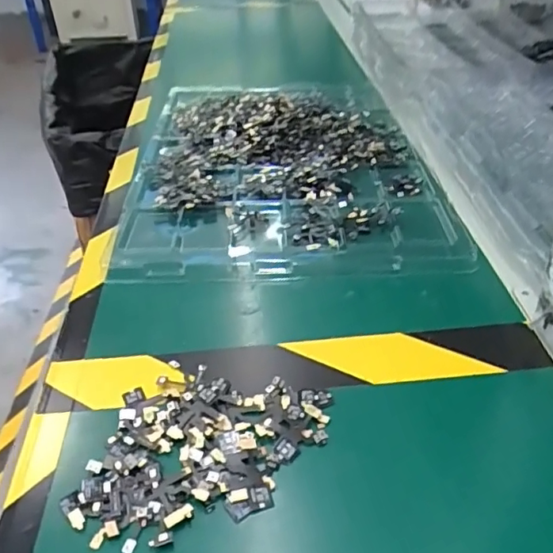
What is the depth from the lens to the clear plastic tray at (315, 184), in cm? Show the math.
Edges: (113, 254), (478, 254)
True size parallel to the image plane ≈ 34.6 cm
Size in the image = 478 - 113 = 365 px
Focal length ≈ 550 px
Distance = focal length * true size / size in the image = 550 * 34.6 / 365 = 52.1 cm
